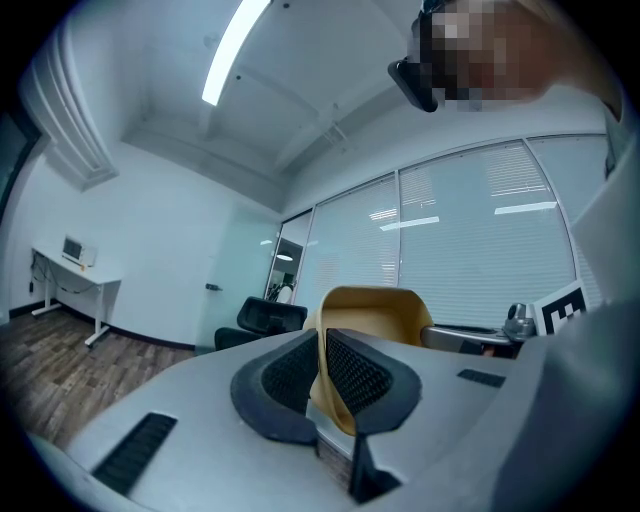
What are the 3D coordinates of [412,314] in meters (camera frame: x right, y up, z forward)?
(0.110, -0.075, 0.159)

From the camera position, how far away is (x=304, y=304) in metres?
1.475

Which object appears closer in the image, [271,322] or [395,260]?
[271,322]

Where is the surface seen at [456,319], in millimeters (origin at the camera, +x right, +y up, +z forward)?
(700, -345, 588)

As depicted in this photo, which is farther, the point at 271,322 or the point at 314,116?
the point at 314,116

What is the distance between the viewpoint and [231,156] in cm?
207.6

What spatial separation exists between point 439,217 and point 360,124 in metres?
1.836

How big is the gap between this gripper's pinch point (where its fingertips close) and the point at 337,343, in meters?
0.022

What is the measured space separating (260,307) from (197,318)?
1800mm

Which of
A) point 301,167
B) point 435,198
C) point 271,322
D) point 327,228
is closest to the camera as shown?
point 271,322

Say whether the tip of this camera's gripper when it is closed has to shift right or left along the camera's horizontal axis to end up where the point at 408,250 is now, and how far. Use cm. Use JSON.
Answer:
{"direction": "right", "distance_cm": 56.3}

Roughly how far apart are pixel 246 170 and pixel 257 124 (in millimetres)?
784

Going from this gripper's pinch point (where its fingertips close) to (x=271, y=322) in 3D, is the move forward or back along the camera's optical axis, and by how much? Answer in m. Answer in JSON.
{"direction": "forward", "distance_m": 0.480}

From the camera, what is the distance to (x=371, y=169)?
4.509 feet

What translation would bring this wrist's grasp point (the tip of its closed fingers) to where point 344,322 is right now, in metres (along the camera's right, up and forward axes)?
(0.016, -0.019, 0.038)

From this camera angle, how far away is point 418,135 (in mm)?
1044

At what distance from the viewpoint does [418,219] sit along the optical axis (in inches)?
35.90

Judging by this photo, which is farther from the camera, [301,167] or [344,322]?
[301,167]

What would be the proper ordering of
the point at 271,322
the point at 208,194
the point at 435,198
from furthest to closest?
1. the point at 208,194
2. the point at 435,198
3. the point at 271,322

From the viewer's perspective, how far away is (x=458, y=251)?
0.678m

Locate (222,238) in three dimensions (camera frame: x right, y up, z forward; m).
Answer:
(-1.428, 0.211, 1.945)

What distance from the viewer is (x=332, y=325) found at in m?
0.143

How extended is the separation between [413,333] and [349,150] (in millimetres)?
2198

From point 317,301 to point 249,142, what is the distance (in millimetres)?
2829

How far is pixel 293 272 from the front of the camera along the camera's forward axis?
2.019m

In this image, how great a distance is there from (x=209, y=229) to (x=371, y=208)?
2098mm

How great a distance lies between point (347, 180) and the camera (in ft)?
5.233
